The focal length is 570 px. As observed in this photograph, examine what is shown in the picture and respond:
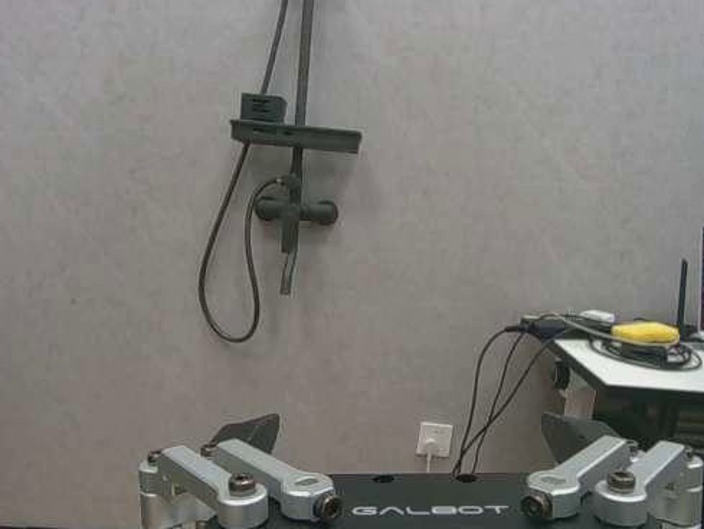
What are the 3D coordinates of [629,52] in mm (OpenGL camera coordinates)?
(624, 476, -1255)

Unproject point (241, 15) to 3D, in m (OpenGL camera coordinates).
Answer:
(-0.240, 0.543, -1.273)

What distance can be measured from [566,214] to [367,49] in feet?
1.927

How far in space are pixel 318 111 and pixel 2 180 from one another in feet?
2.431

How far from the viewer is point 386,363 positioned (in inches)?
53.75

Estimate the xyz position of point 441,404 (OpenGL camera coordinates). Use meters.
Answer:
(0.221, -0.346, -1.374)

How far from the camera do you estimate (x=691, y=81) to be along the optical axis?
125.9 centimetres

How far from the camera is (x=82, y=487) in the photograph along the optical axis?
142.7 cm

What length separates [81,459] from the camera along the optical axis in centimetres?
141.7

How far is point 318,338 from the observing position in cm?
136.1

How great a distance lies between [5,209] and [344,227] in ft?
2.567

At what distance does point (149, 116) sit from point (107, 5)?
9.65 inches

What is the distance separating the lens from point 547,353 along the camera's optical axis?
1321 mm

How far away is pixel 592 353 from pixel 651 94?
659 millimetres

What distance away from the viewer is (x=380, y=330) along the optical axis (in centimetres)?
135.5

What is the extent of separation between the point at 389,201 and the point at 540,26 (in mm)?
508

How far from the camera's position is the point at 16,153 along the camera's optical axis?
1325mm

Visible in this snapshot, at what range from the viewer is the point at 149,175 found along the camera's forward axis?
132.3 cm
